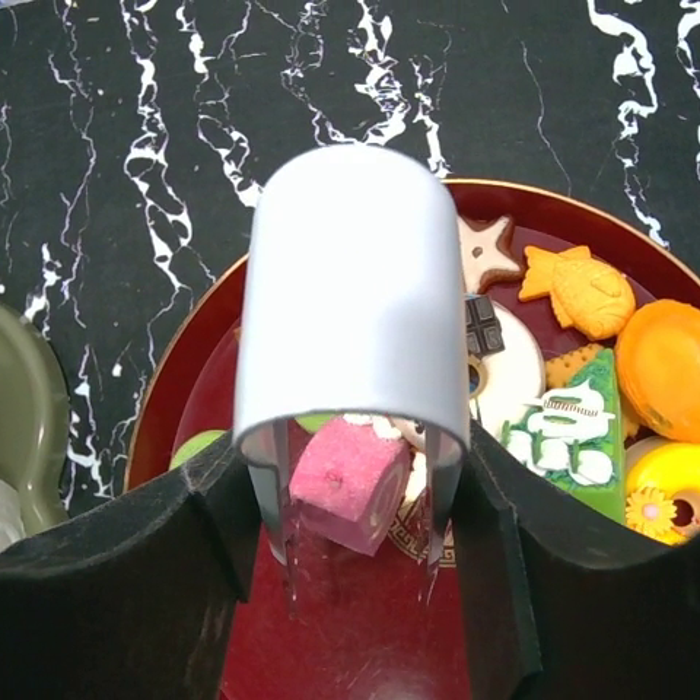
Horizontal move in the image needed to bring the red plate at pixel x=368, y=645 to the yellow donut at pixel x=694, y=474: right.
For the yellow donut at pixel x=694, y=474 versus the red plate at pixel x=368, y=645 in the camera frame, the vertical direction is up.
